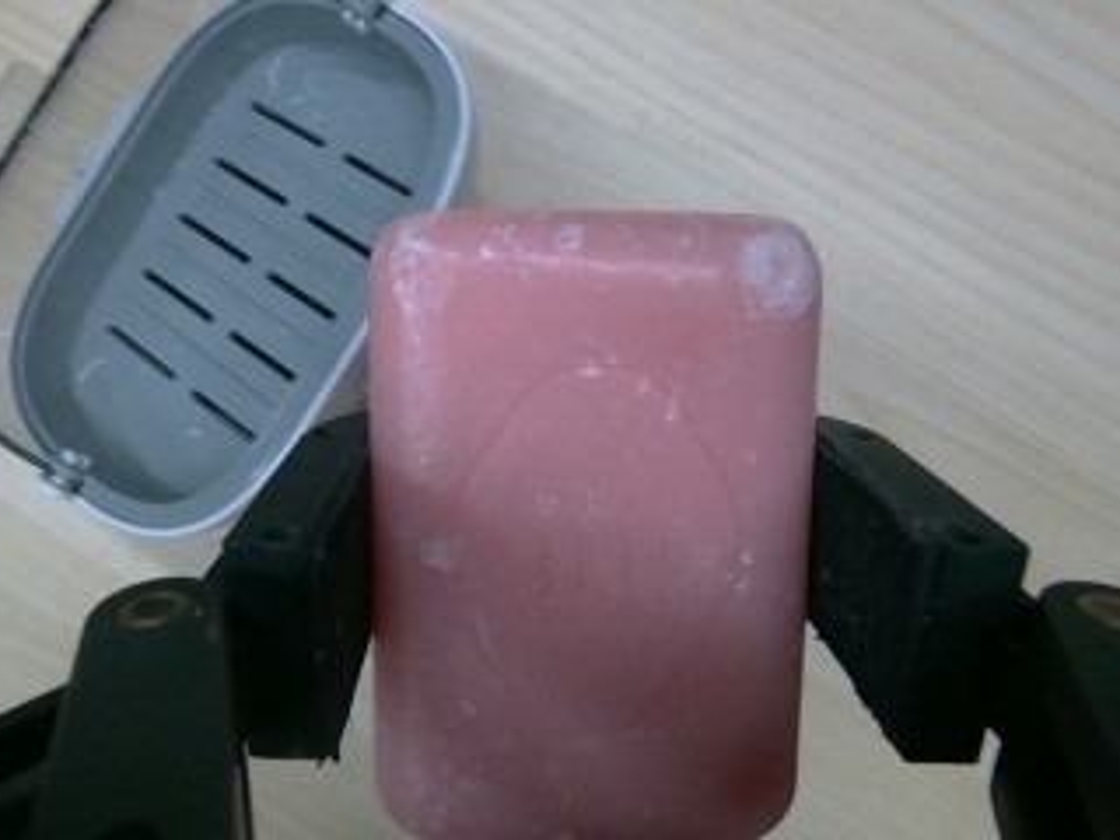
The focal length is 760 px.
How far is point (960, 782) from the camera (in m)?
0.203
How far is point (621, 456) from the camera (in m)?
0.081
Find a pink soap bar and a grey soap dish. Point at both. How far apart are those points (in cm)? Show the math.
Pink soap bar: pixel (593, 341), depth ≈ 8.0 cm
Grey soap dish: pixel (148, 323), depth ≈ 18.6 cm
Gap across the image ≈ 10.0 cm
Depth gap = 18.6 - 8.0 = 10.6 cm
Distance = sqrt(gap across the image^2 + depth gap^2) = sqrt(10.0^2 + 10.6^2) = 14.6 cm
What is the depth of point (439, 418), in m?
0.082
